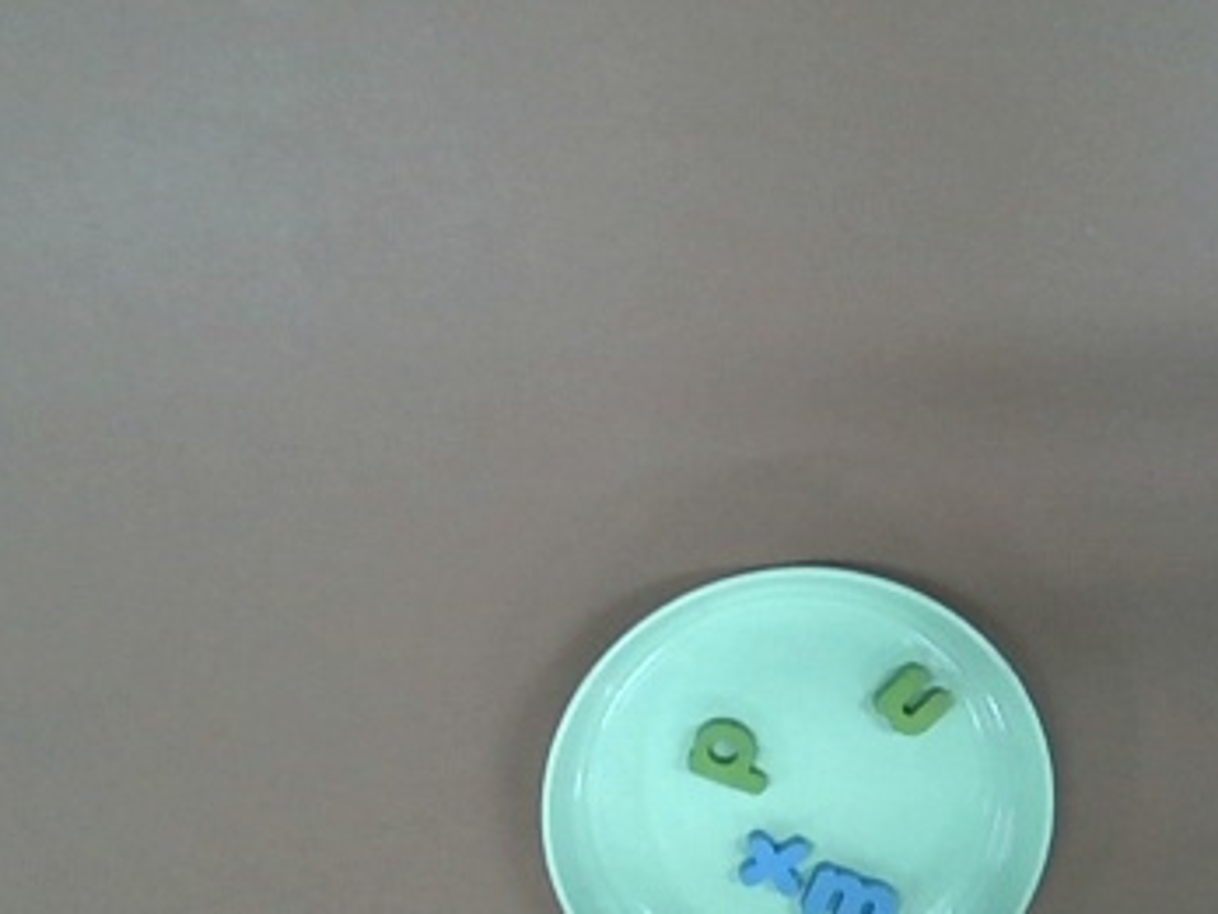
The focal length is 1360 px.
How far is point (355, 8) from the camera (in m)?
0.48
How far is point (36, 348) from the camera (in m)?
0.50
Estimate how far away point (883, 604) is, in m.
0.52
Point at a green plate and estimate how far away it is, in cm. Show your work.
Location: (799, 779)
Edges: (544, 807), (1051, 807)
Size in pixels = 1051 − 544 = 507 px
Real size ≈ 19.9 cm
Distance from the camera = focal length × real size / size in pixels = 1360 × 19.9 / 507 = 53.4 cm
